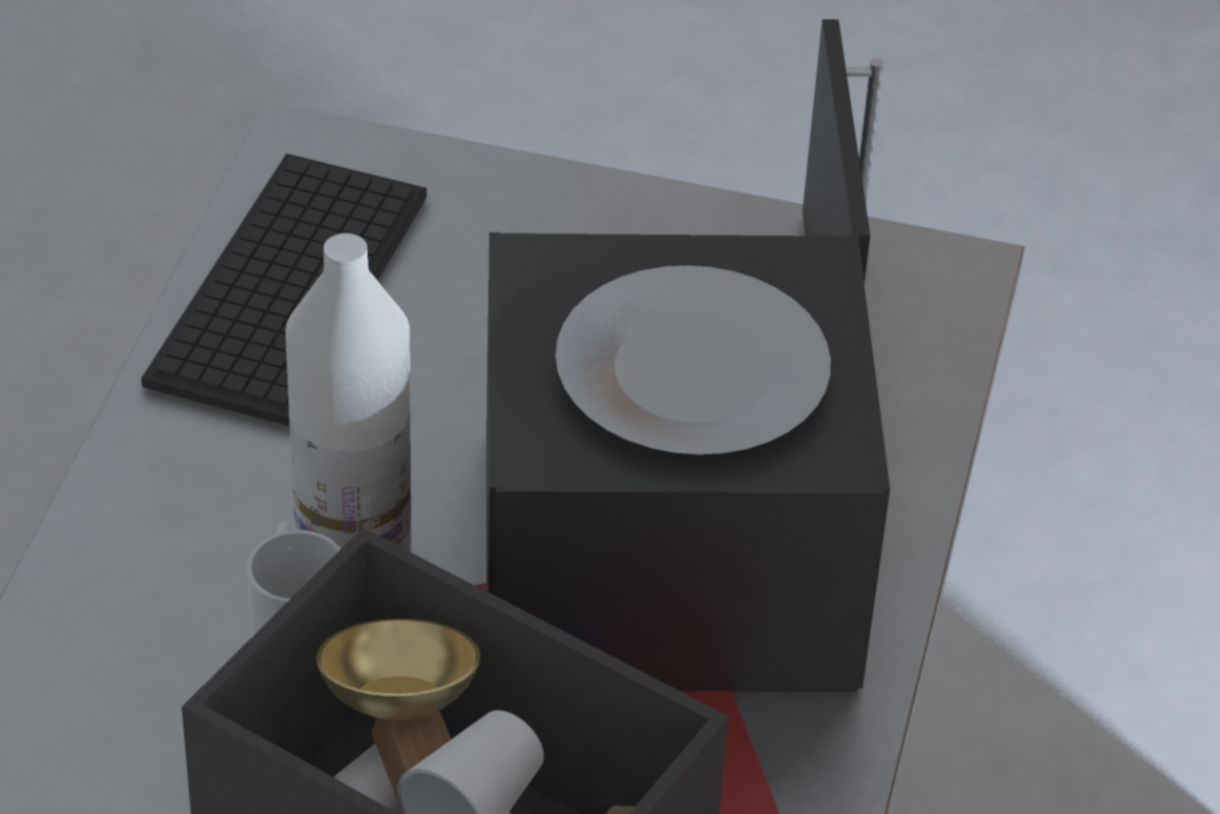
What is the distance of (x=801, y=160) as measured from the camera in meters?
3.98

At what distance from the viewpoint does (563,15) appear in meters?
4.17

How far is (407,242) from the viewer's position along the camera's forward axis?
2.71 meters

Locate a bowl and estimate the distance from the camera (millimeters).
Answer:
(398,666), 2214 millimeters

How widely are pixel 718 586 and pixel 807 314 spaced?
211 mm

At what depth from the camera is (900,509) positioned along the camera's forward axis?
8.234ft

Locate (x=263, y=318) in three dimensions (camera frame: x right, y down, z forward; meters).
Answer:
(-0.282, -0.072, 2.620)

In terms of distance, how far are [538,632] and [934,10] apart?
219.3 centimetres

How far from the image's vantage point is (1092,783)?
3279 millimetres

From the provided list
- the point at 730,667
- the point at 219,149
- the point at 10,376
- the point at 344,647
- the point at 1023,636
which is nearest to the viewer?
the point at 344,647

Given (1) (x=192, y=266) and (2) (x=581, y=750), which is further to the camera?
(1) (x=192, y=266)

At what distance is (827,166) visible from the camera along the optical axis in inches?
101.30

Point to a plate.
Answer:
[693, 359]

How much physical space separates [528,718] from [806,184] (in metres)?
0.67

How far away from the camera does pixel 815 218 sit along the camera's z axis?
265.8 centimetres

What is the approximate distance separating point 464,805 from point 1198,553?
61.93 inches

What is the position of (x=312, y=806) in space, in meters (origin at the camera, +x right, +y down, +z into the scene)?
(-0.194, 0.260, 2.094)

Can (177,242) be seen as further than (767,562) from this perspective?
Yes

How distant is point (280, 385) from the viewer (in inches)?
100.91
